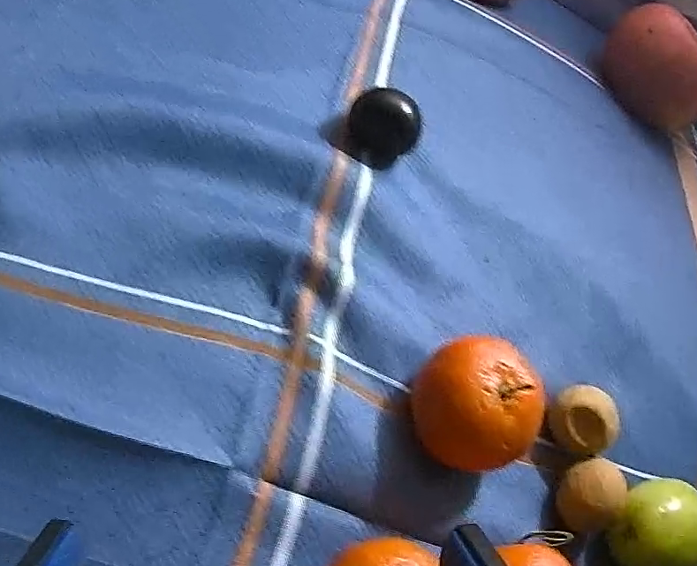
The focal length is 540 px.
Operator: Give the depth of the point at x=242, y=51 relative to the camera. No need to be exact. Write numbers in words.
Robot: twenty centimetres
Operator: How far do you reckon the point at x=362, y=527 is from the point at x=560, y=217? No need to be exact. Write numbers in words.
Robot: fifteen centimetres
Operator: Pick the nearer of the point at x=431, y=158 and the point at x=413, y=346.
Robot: the point at x=413, y=346
